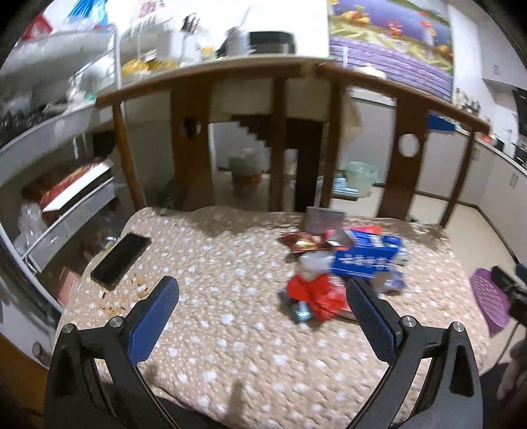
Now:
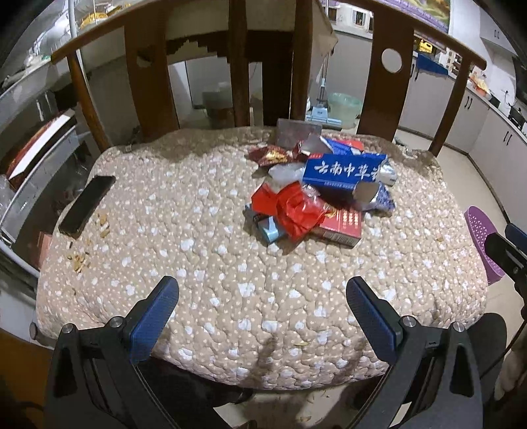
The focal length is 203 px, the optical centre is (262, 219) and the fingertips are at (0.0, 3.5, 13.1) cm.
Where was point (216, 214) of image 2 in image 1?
[253, 294]
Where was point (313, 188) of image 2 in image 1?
[338, 277]
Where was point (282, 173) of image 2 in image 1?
[313, 262]
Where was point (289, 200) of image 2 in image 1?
[319, 289]
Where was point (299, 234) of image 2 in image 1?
[325, 316]
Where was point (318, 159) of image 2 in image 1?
[343, 252]
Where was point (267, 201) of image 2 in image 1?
[300, 289]
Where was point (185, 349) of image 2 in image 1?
[224, 405]
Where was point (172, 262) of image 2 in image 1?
[213, 333]
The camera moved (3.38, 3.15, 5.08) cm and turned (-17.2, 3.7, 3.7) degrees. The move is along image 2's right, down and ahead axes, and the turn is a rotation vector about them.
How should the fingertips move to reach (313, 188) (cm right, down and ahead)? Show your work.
Match in image 1: (338, 277)
Lens distortion: too large to triangulate
Estimated depth ~ 23.6 cm
Right of the camera ~ 6.1 cm
Down from the camera ~ -3.7 cm
From the fingertips = (right, down, depth) - fingertips = (6.1, -3.7, 23.6) - (0.0, 3.5, 13.1) = (6.1, -7.2, 10.5) cm
Would the fingertips close on that exact spot? no
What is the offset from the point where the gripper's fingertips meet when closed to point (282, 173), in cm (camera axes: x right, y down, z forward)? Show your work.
Match in image 1: (313, 262)
Lens distortion: too large to triangulate
Estimated depth ~ 28.8 cm
Right of the camera ~ 2.9 cm
Down from the camera ~ -6.7 cm
From the fingertips = (right, down, depth) - fingertips = (2.9, -6.7, 28.8) - (0.0, 3.5, 13.1) = (2.9, -10.2, 15.7) cm
Would the fingertips close on that exact spot? no
